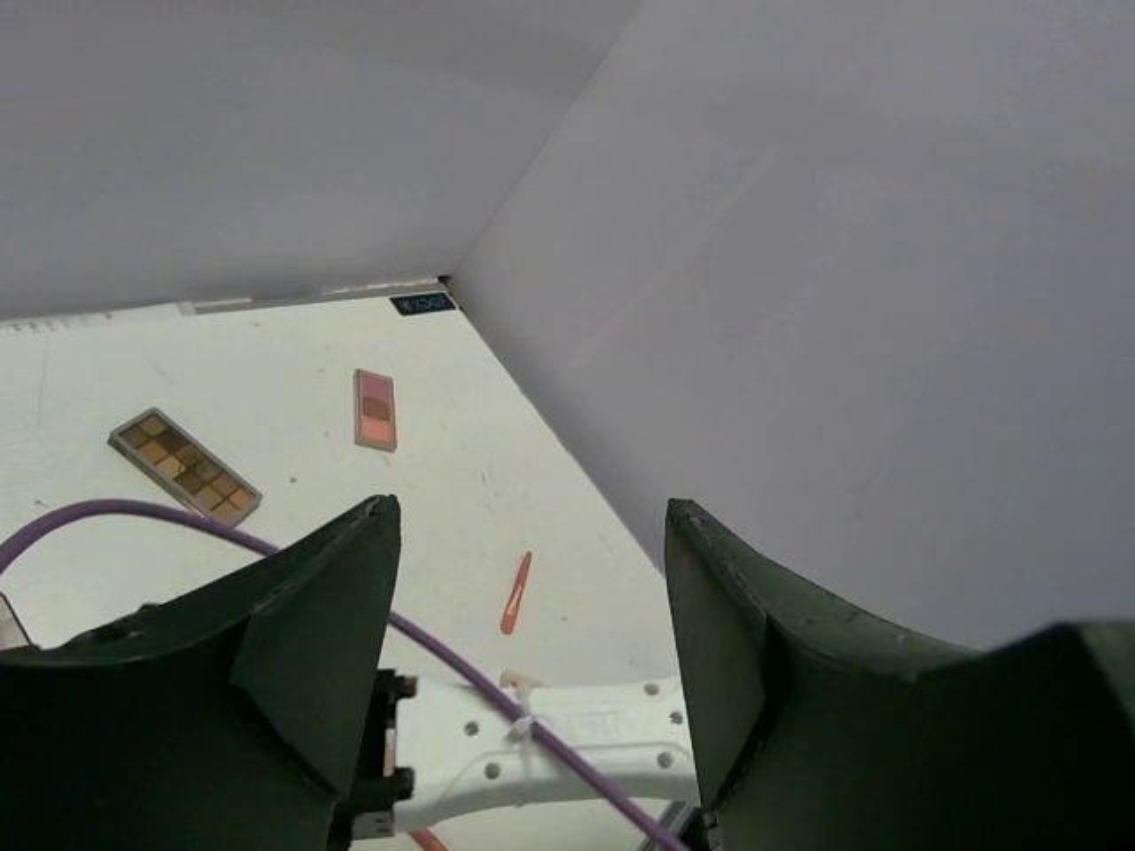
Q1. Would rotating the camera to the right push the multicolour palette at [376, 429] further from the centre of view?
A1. yes

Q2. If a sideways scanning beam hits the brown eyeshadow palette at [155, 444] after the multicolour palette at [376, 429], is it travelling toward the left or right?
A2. left

